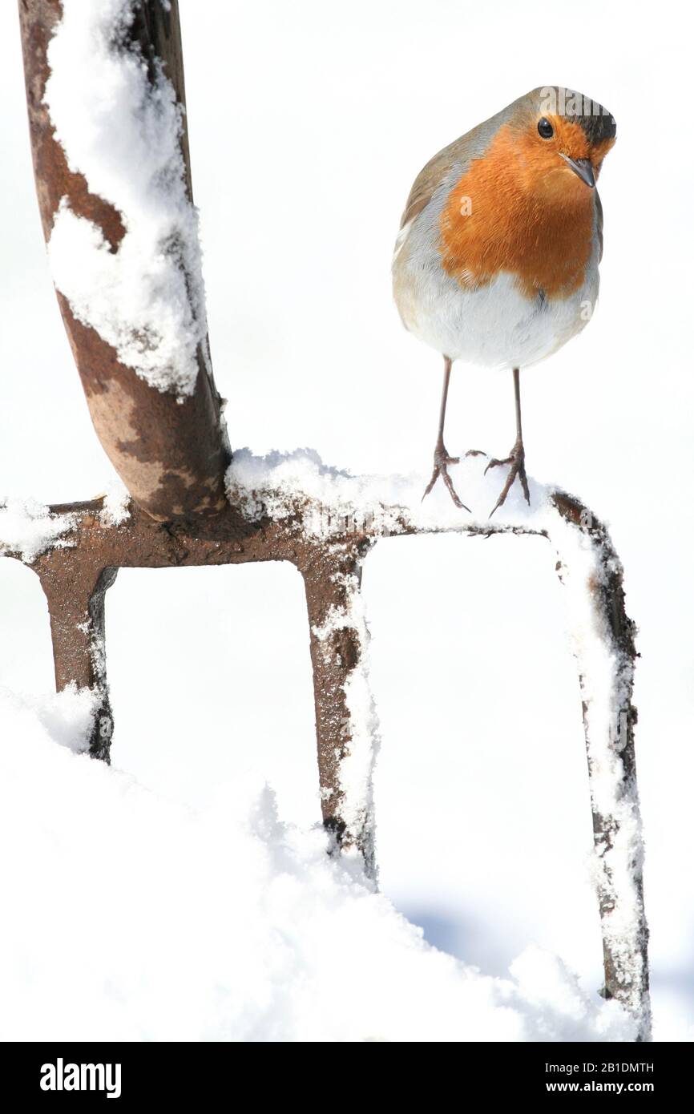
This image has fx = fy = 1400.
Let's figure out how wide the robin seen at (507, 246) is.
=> The span of the robin seen at (507, 246) from edge to edge is 53mm.
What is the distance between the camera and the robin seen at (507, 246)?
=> The robin seen at (507, 246) is at a depth of 367mm.
